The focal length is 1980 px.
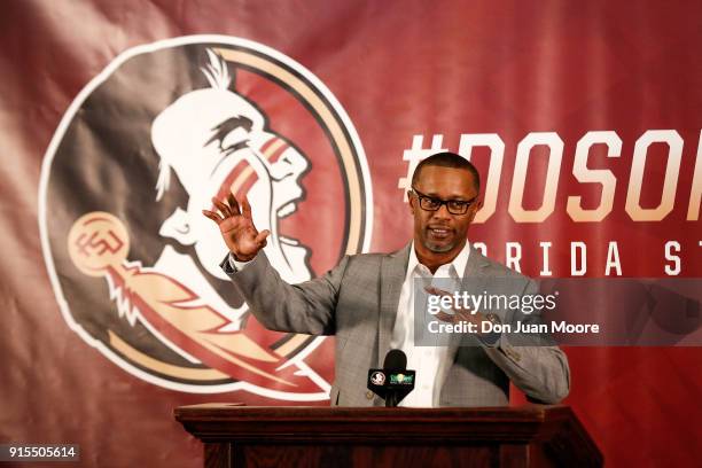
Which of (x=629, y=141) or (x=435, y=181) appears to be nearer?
(x=435, y=181)

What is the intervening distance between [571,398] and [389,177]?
112 cm

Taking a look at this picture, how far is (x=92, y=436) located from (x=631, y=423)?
2.13m

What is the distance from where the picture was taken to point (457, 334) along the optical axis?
5484mm

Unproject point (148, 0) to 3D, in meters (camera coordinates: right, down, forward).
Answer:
(-0.82, -0.95, 8.03)

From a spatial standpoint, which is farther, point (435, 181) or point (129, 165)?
point (129, 165)

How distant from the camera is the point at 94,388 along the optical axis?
307 inches

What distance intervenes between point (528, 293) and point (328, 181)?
2059 millimetres

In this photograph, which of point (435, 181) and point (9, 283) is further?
point (9, 283)

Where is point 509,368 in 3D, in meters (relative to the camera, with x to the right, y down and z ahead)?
(0.38, 0.32, 4.71)

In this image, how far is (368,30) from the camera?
25.2ft

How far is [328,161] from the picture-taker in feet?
25.1

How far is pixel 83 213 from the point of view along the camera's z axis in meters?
7.92

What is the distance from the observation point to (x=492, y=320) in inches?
163

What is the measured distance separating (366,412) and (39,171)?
447 cm

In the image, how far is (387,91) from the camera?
7.62 m

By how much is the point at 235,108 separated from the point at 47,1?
0.97 meters

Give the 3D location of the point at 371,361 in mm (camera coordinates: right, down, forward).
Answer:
(57, 361, 5578)

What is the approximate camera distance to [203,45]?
793 cm

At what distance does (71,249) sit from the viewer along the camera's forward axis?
7.92 m

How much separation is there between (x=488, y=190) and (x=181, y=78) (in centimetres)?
137
